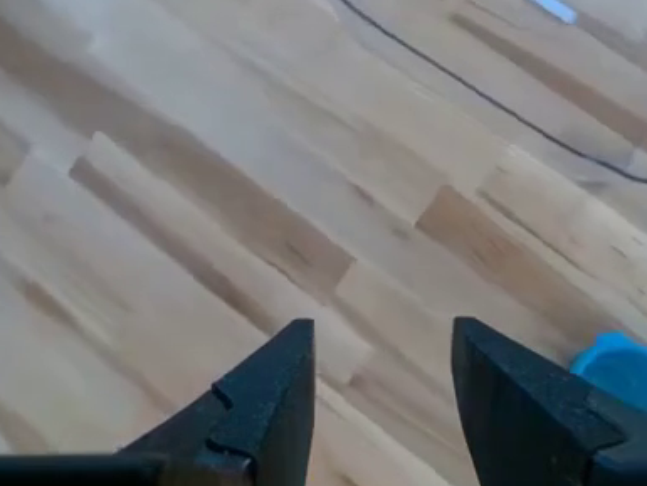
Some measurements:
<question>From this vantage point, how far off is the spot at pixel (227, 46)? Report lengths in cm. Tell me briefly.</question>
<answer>Estimated at 42.3 centimeters.</answer>
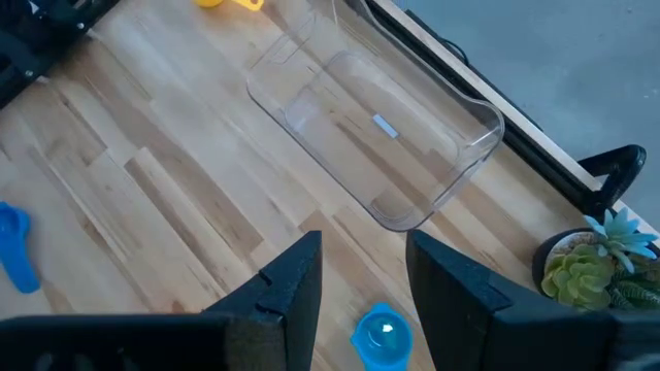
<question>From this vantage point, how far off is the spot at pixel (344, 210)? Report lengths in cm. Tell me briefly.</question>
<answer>Estimated at 44.8 centimeters.</answer>
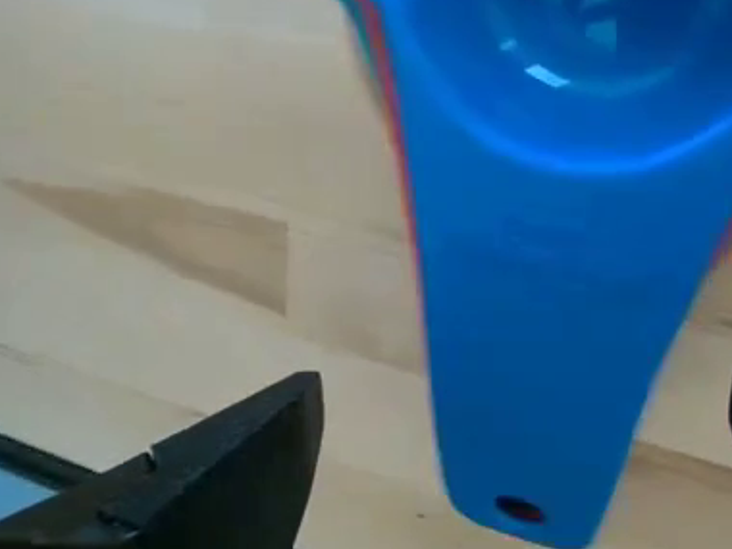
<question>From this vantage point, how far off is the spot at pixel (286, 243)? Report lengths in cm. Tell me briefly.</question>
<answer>Estimated at 19.5 centimeters.</answer>
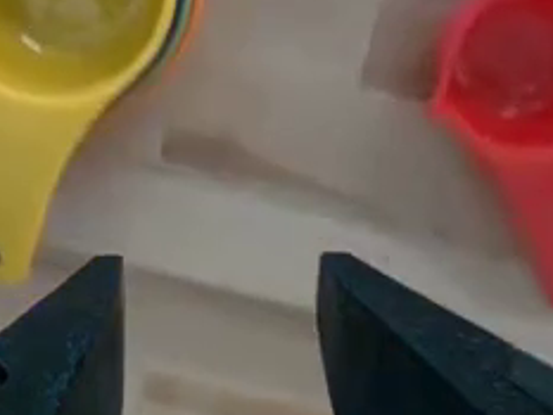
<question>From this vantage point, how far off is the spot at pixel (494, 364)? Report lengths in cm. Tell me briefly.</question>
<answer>Estimated at 7.6 centimeters.</answer>
